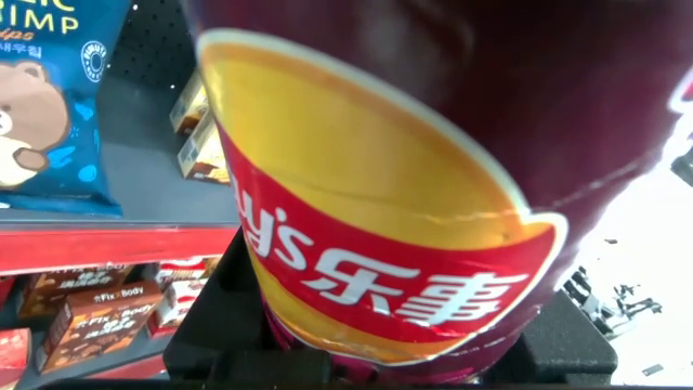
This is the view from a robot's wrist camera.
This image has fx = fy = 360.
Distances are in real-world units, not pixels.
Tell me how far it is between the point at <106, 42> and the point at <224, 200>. 9 inches
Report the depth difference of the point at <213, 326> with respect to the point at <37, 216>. -9 inches
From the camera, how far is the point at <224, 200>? 18 inches
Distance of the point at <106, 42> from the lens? 12 inches
